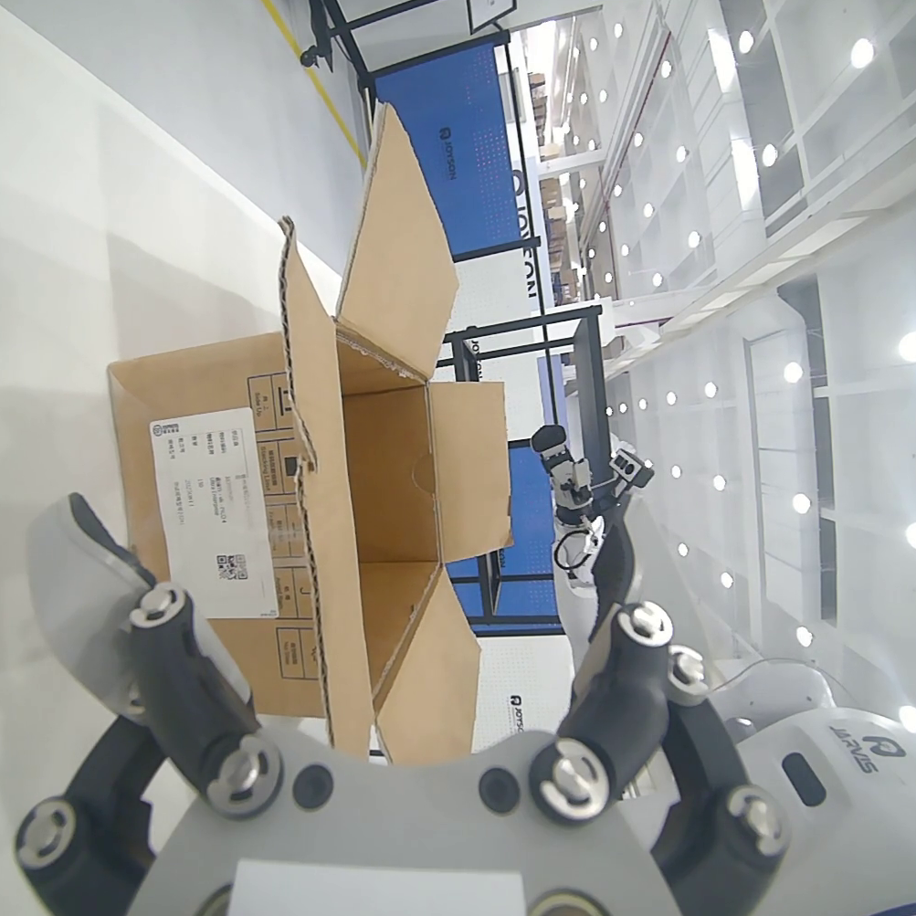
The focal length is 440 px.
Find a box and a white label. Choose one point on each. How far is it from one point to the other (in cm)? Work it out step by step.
Box: at (256, 443), depth ≈ 25.5 cm
White label: at (203, 457), depth ≈ 26.4 cm
Offset in the image plane ≈ 3.7 cm
Depth offset = 26.4 - 25.5 = 0.9 cm
Straight-line distance = √(offset in the image plane² + depth offset²) = √(3.7² + 0.9²) = 3.8 cm
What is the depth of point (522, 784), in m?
0.059
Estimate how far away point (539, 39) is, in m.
3.816
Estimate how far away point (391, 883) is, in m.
0.049
